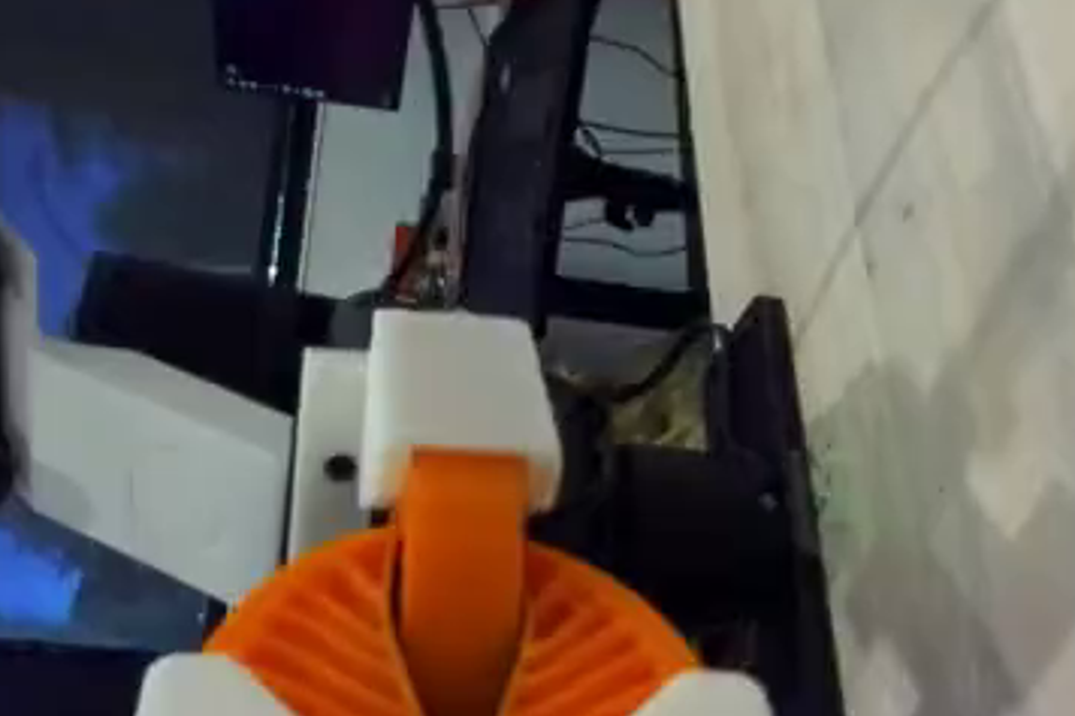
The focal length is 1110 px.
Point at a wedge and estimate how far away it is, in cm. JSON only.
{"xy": [463, 536], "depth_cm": 17.3}
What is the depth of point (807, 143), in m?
0.464
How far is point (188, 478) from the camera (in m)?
0.296
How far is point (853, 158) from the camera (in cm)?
42.2
